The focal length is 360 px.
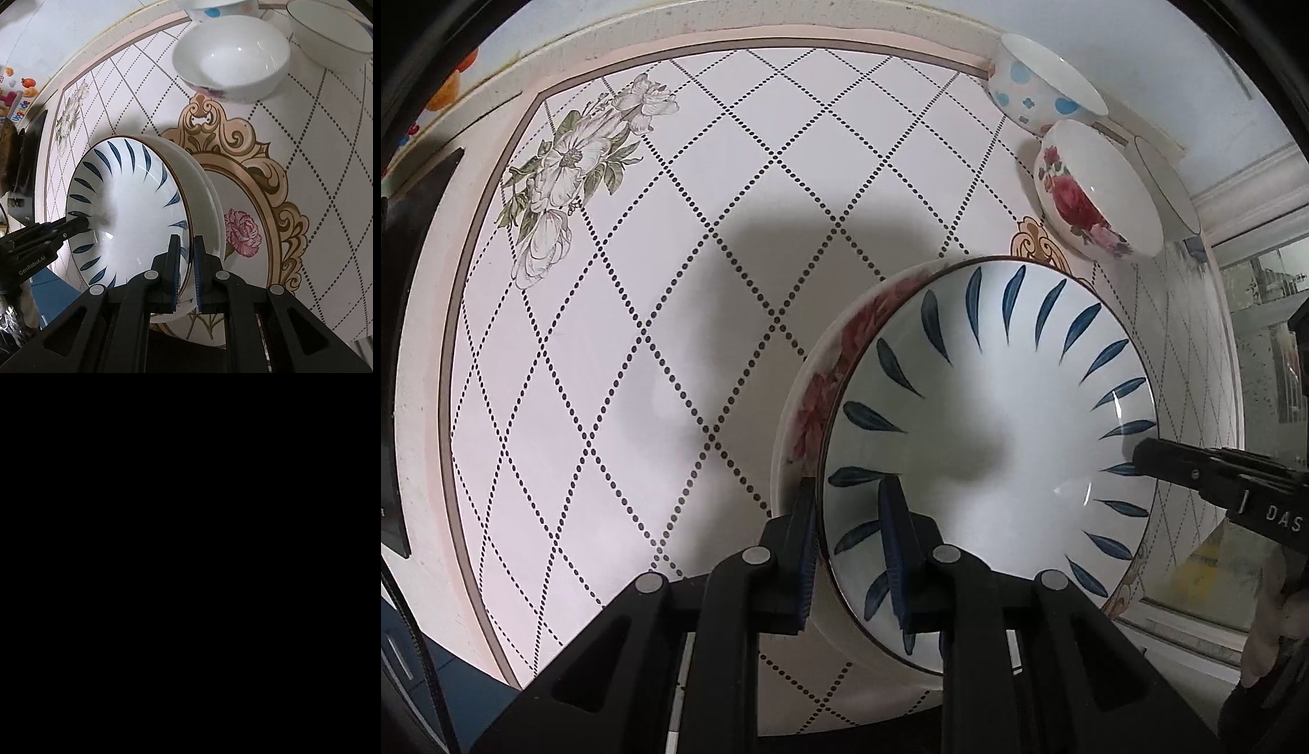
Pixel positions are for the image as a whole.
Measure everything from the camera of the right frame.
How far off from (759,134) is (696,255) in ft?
0.34

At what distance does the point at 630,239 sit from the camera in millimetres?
170

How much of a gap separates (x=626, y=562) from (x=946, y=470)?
174 mm

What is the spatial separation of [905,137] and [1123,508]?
0.28 meters

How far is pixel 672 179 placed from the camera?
178mm

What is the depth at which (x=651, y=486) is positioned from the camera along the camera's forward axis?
0.522ft

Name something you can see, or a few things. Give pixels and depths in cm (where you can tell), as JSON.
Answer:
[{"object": "black hob", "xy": [403, 289]}, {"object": "patterned tabletop", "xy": [642, 348], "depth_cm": 16.6}]

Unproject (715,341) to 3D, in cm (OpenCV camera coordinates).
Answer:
(-6.7, -2.7, 17.4)

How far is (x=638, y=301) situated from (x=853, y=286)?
0.398 feet

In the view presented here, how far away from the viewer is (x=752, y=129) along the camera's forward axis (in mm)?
191

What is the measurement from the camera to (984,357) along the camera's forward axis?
0.15m

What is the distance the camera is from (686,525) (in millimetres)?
160

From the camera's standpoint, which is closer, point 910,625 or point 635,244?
point 910,625

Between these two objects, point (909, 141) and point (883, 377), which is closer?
point (883, 377)

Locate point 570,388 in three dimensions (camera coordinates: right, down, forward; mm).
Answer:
(-153, -3, 155)

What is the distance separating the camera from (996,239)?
0.21 meters

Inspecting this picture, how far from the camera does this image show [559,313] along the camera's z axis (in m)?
0.16

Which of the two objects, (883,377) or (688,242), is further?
(688,242)
